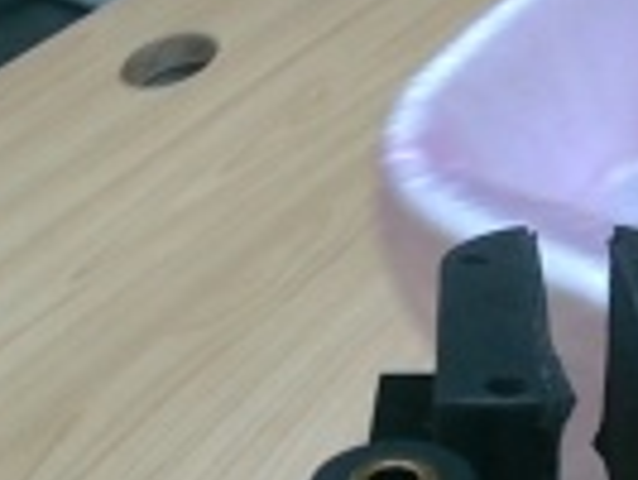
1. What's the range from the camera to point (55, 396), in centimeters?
That's 37.5 cm.
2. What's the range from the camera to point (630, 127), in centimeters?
That's 20.8 cm.
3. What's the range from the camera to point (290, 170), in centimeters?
That's 44.0 cm.
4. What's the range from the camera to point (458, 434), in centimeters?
That's 7.8 cm.
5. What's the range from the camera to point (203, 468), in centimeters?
That's 33.1 cm.
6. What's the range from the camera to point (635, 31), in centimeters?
That's 20.4 cm.
